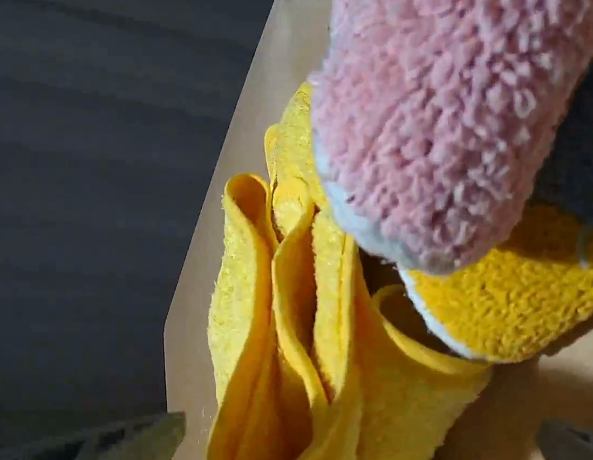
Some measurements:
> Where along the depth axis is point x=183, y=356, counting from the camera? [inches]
22.5
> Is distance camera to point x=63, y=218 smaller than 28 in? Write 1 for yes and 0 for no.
0
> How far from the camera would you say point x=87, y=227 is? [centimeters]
133.0
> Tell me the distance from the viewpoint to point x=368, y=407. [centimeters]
13.0
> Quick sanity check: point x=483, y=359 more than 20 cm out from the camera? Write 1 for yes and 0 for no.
0
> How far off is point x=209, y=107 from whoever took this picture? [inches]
43.9
